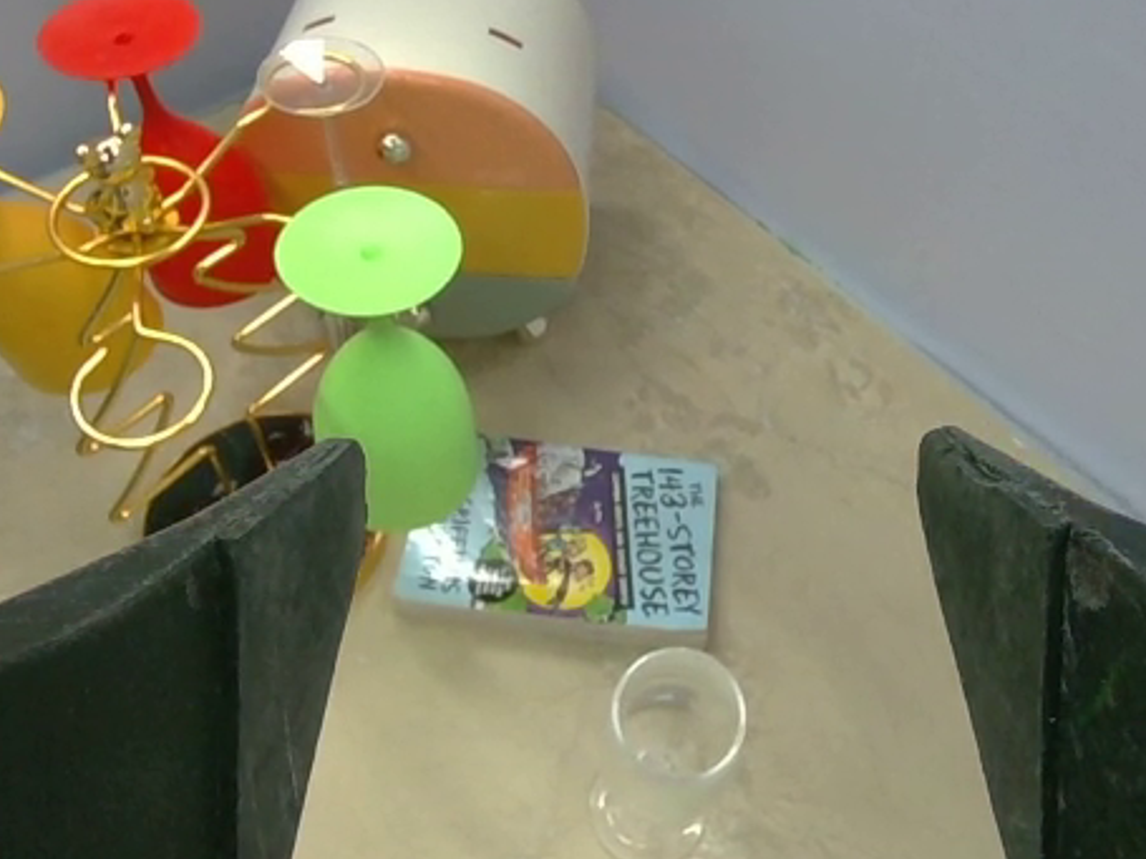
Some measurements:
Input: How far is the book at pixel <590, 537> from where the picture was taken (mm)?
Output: 651
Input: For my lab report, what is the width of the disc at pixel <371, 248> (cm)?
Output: 7.5
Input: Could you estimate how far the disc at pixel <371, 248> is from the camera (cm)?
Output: 41.5
